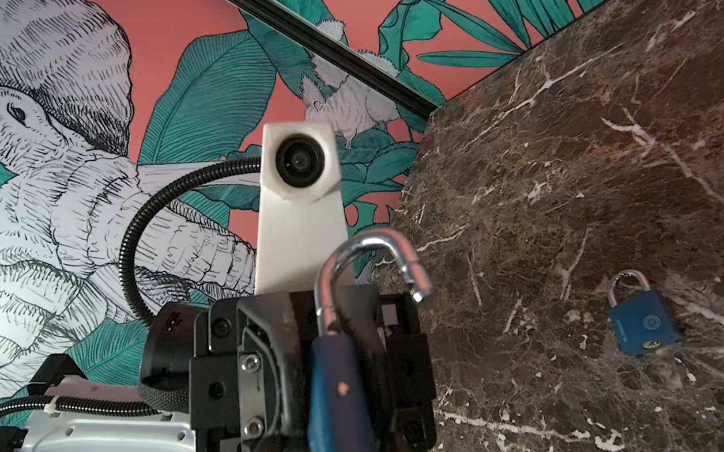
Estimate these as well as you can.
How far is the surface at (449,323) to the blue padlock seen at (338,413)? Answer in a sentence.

The distance is about 468 mm.

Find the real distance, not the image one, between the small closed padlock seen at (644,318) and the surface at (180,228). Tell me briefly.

About 717 mm apart.

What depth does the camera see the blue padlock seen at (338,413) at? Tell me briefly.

Maybe 78 mm.

